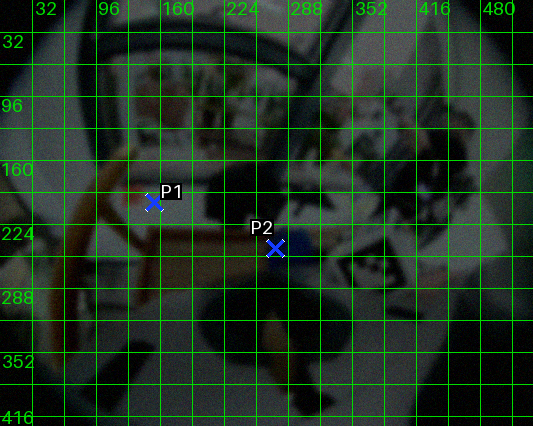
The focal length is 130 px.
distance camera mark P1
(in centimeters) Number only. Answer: 46.4
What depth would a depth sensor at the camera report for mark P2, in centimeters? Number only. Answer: 20.8
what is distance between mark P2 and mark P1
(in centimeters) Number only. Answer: 61.1
